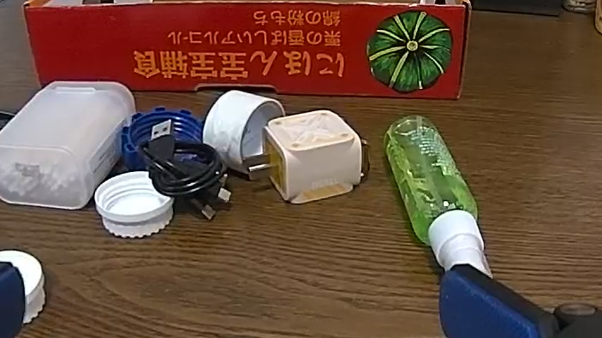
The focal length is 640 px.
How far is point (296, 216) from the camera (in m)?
0.32
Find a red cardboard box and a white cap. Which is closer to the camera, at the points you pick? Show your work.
Red cardboard box: at (297, 20), depth ≈ 42.3 cm
White cap: at (130, 209), depth ≈ 30.7 cm
Compare the depths: 30.7 < 42.3
Answer: white cap
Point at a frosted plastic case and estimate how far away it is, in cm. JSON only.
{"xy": [59, 147], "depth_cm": 32.6}
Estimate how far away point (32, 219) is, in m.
0.33
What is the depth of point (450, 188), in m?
0.28
